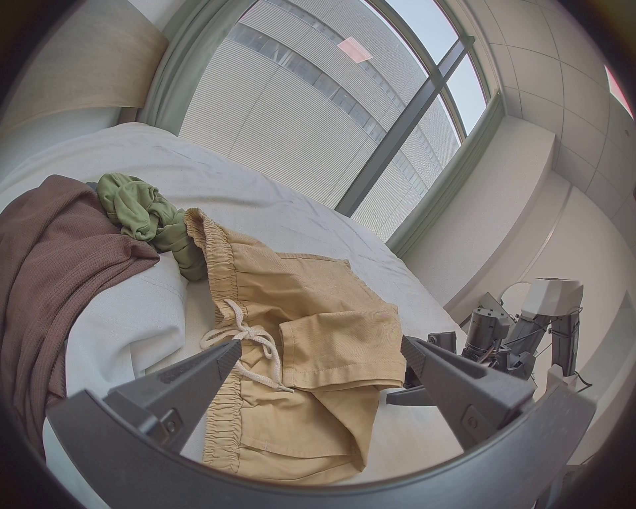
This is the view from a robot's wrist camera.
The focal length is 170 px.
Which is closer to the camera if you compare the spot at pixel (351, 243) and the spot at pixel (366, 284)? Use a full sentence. Of the spot at pixel (351, 243) and the spot at pixel (366, 284), the lower depth value goes to the spot at pixel (366, 284).
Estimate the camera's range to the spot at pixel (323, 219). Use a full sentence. The z-distance from the camera to the spot at pixel (323, 219) is 33.4 in.
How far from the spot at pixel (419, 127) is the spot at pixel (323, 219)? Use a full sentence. The estimated distance from the spot at pixel (419, 127) to the spot at pixel (323, 219) is 54.1 in.
